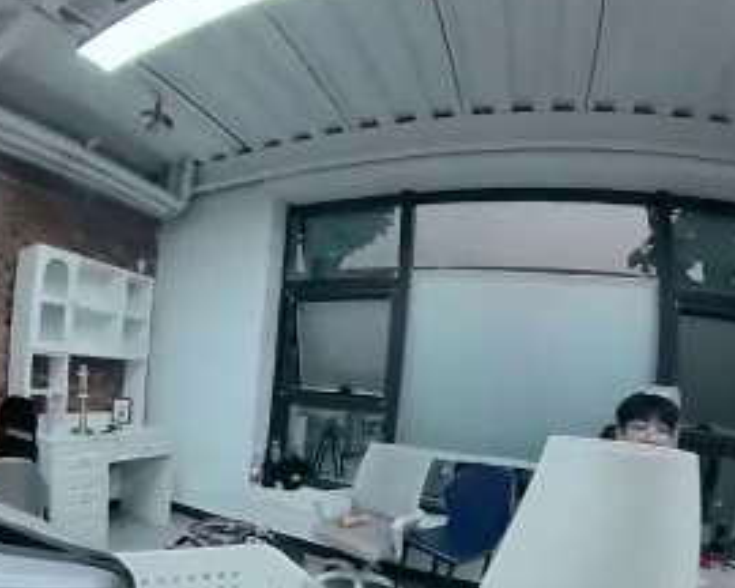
**Find the distance between the spot at pixel [529, 276] and the spot at pixel [494, 200]. [m]**
0.57

**Compute the depth of the spot at pixel [112, 153] in camera coordinates. [m]**
2.97

**distance from camera to the spot at pixel [161, 543]? [m]**
2.09

**Tell me the distance from the camera to the spot at pixel [602, 540]. [m]**
0.29

